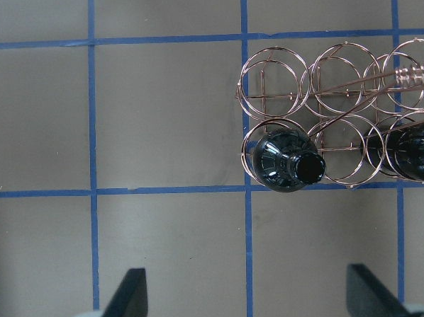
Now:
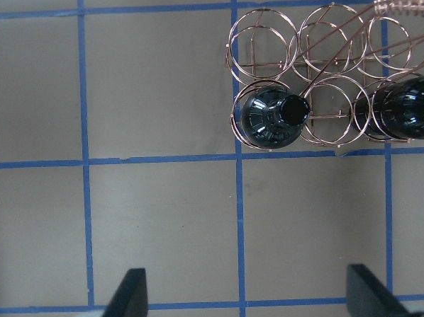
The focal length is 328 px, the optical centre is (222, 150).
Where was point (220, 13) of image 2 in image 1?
[231, 44]
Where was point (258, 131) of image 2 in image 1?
[269, 174]
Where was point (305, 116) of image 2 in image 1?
[320, 175]
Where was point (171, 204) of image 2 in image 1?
[179, 235]
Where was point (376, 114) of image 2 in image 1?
[390, 153]
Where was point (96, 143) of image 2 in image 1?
[104, 174]
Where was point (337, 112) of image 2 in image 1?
[349, 144]
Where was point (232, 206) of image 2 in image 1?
[241, 238]
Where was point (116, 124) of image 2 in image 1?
[125, 155]
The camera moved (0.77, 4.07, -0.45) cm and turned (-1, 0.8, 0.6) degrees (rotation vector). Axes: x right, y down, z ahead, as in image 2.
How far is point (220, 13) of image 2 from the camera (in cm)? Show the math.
Match in image 1: (231, 44)
Lens distortion: small
With the camera's turn undone = (231, 44) rotated by (1, -0.8, -0.6) degrees = (225, 38)
Disparity in y = 38 - 13 = 25 px
Pixels from centre = 38 - 150 = -112 px
Depth = (focal length · move down - pixels from centre · move ahead) / disparity = (328 · 4.07 - (-112) · (-0.45)) / 25 = (1334.96 - 50.4) / 25 = 1284.56 / 25 = 51.4 cm
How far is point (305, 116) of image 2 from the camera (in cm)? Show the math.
Match in image 1: (320, 175)
Lens distortion: small
With the camera's turn undone = (320, 175) rotated by (1, -0.8, -0.6) degrees = (315, 168)
Disparity in y = 168 - 116 = 52 px
Pixels from centre = 168 - 150 = 18 px
Depth = (focal length · move down - pixels from centre · move ahead) / disparity = (328 · 4.07 - 18 · (-0.45)) / 52 = (1334.96 - (-8.1)) / 52 = 1343.06 / 52 = 25.8 cm
